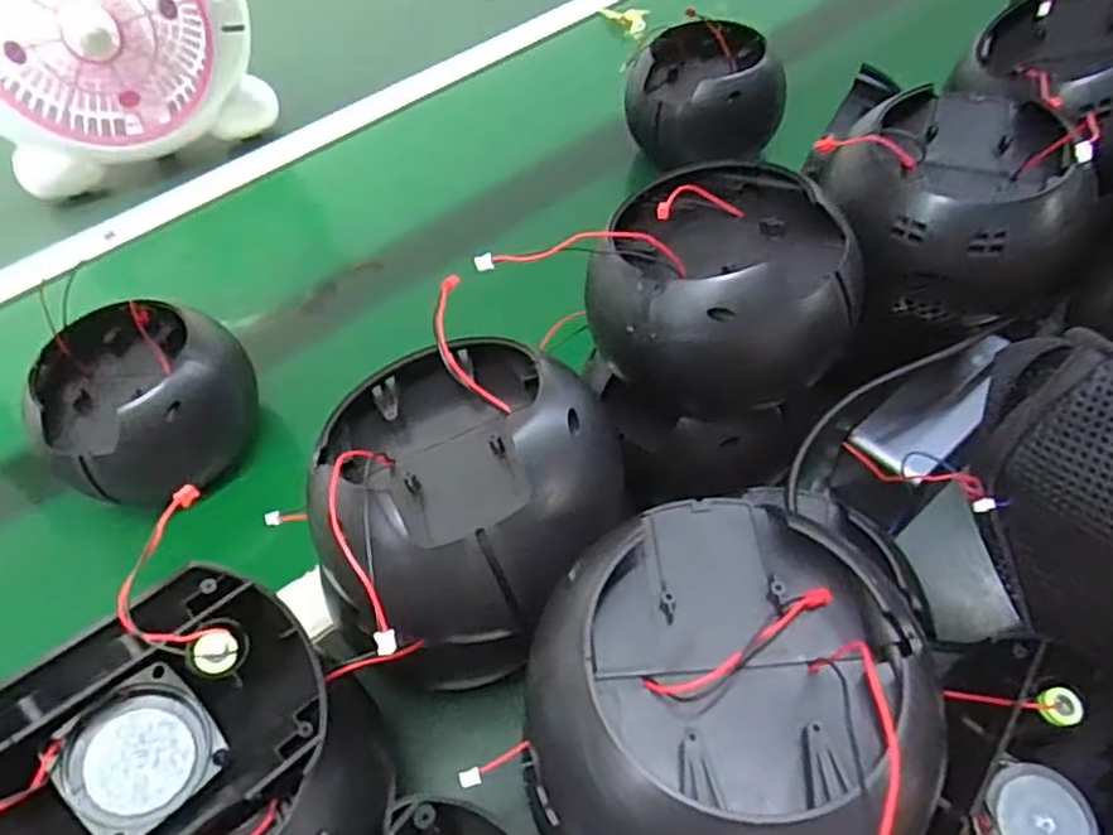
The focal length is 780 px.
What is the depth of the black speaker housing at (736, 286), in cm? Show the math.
Endpoints: (584, 288), (863, 288)
True span: about 14.3 cm
Span in pixels = 863 - 584 = 279 px
Distance = focal length * true span / span in pixels = 780 * 14.3 / 279 = 40.0 cm
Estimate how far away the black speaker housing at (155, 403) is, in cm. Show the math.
Endpoints: (22, 404), (259, 403)
True span: about 15.3 cm
Span in pixels = sqrt((259 - 22)^2 + (404 - 403)^2) = 237 px
Distance = focal length * true span / span in pixels = 780 * 15.3 / 237 = 50.4 cm
